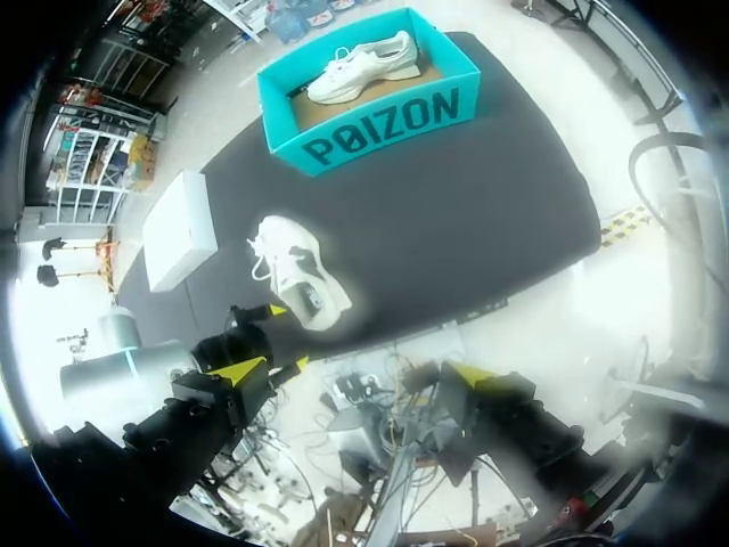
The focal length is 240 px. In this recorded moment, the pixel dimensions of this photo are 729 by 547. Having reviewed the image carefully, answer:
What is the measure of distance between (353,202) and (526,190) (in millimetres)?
374

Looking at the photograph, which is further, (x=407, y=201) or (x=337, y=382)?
(x=337, y=382)

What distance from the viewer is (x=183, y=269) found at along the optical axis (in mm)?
646

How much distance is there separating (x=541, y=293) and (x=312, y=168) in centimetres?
122.6

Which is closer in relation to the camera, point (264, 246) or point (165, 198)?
point (264, 246)

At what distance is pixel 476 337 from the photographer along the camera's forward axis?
111.9cm

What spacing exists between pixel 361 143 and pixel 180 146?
2.758 meters

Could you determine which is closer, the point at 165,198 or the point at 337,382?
the point at 165,198

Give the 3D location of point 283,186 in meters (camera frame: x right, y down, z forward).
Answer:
(-0.185, -0.225, 0.552)

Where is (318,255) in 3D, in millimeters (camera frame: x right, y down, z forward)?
(-85, -45, 522)

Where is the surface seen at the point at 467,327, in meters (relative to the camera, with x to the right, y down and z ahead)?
(0.568, 0.263, 1.129)

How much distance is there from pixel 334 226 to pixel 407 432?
1.104 metres

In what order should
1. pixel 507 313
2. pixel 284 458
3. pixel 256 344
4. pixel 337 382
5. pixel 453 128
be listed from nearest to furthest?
pixel 256 344, pixel 453 128, pixel 507 313, pixel 337 382, pixel 284 458

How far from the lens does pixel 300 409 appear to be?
151.3 cm

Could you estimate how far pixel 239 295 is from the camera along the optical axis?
0.621 m

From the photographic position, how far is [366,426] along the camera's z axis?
1.059 m

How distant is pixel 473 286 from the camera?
0.434 m

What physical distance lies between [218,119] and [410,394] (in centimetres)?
272.8

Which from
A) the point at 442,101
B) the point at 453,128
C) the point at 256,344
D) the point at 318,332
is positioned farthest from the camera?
the point at 318,332

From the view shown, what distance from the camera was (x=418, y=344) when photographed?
1.133 metres

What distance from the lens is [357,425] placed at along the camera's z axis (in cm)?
105.7

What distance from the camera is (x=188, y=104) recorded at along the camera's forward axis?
186.0 centimetres

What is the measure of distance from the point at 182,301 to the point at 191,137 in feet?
7.269
